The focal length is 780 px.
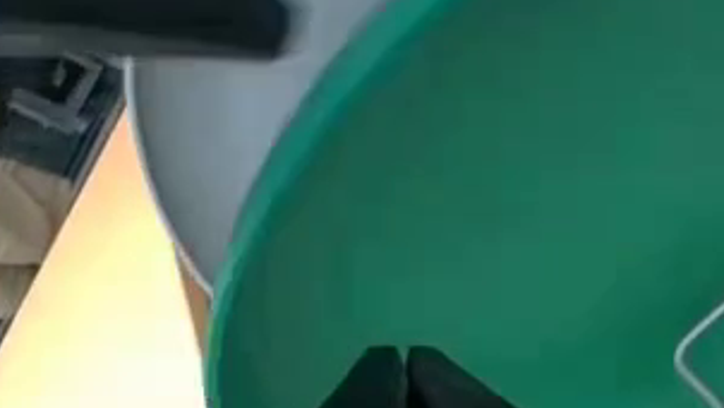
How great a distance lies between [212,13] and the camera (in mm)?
135

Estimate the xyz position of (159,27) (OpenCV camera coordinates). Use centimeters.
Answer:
(-3.5, -3.0, 13.3)

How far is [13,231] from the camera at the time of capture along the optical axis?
124.8 centimetres

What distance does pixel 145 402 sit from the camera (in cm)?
75.0

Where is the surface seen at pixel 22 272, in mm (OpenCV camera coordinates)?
(-579, 116, 1283)

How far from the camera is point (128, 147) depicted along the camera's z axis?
1032mm

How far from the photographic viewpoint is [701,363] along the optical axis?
27.8 cm

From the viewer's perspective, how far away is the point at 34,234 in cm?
128.4

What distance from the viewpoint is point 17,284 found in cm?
127.3

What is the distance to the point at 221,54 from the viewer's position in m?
0.137

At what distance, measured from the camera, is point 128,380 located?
798 mm
